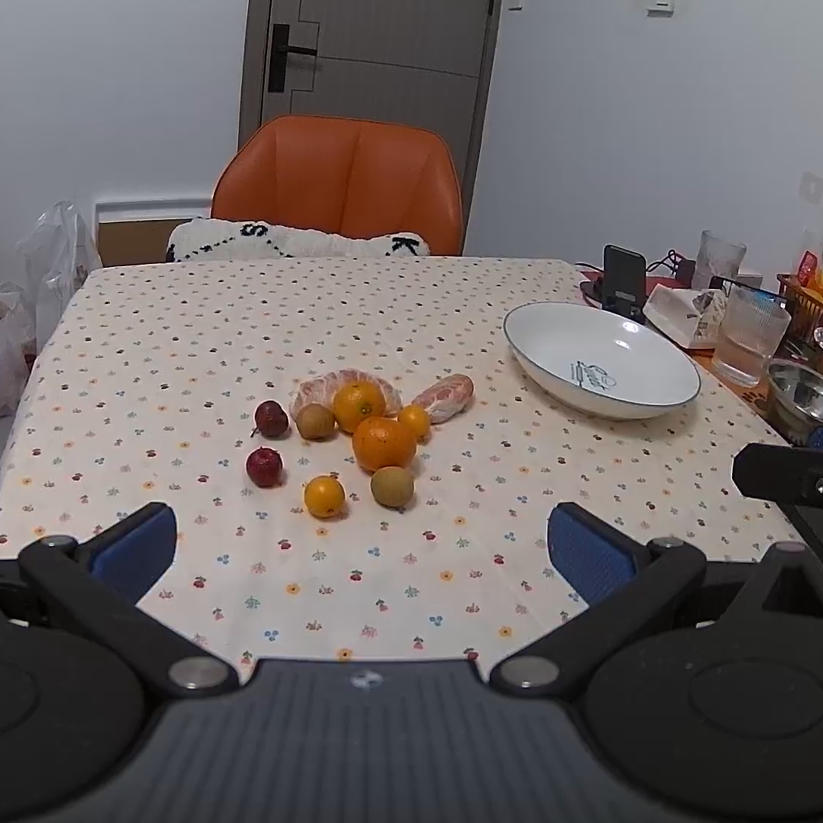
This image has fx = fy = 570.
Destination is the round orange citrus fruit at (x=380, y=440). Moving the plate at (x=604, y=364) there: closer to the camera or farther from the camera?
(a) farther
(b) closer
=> b
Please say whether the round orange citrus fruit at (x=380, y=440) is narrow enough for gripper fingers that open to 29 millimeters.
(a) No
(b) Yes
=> a
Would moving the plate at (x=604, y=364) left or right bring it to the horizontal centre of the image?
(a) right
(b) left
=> b
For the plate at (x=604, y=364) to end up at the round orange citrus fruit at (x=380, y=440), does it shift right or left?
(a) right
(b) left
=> b
